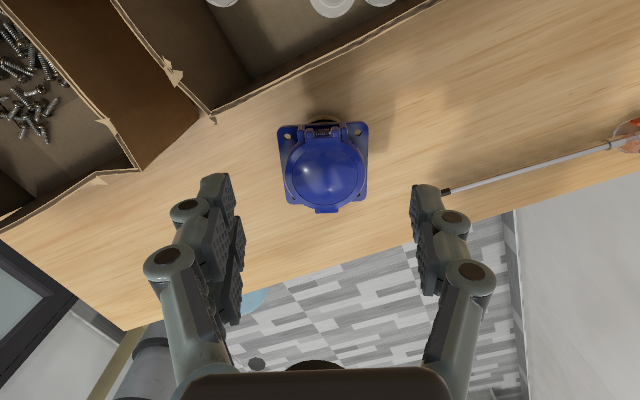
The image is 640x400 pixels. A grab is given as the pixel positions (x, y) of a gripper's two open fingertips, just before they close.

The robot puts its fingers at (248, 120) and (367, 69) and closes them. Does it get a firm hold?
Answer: No

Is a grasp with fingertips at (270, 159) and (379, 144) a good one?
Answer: Yes

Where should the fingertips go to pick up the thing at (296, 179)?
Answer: [[267, 159], [381, 155]]

